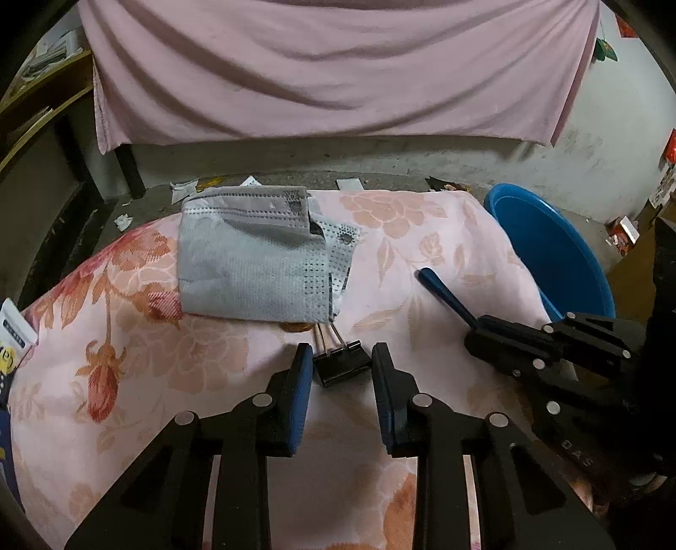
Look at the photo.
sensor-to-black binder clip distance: 4.5 inches
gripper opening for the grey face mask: 2.3 inches
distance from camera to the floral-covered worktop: 4.3 inches
